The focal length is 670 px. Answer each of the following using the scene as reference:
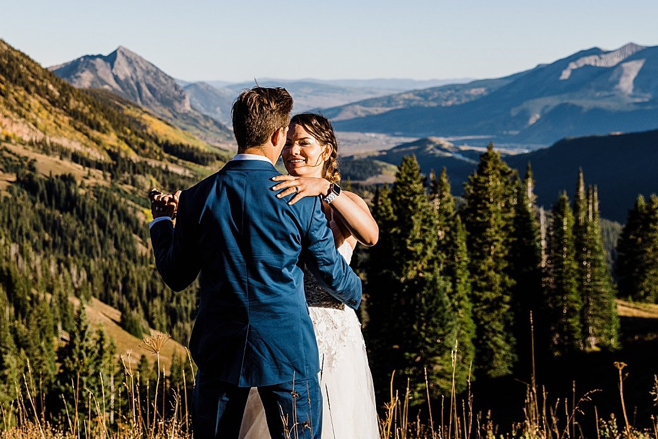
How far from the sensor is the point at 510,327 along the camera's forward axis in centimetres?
4298

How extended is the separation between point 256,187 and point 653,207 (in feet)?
216

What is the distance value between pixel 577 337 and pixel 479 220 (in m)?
10.6

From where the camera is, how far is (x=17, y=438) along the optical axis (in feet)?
20.1

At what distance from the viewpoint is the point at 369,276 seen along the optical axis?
38502 millimetres

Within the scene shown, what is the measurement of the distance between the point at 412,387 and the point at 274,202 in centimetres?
3261

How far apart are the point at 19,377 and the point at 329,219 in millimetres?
45834

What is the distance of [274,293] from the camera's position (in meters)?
3.66

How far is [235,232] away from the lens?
11.9ft

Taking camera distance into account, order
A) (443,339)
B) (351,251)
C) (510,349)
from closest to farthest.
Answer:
(351,251), (443,339), (510,349)

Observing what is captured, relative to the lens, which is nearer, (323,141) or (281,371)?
(281,371)

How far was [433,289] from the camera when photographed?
113 ft

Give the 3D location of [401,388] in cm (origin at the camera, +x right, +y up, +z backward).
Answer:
(359, -847, -3459)

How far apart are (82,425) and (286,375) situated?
4.68 m

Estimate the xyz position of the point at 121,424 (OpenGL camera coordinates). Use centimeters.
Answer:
(-186, -183, -606)

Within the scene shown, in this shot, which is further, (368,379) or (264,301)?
(368,379)

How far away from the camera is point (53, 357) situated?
2715 inches

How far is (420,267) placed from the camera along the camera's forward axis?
116 ft

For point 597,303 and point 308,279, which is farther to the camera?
point 597,303

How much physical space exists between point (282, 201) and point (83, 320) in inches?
1402

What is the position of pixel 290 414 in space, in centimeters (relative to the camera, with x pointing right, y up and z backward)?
(-22, -109, -382)

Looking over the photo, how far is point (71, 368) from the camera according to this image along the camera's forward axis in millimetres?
39270

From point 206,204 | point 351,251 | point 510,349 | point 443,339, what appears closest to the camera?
point 206,204
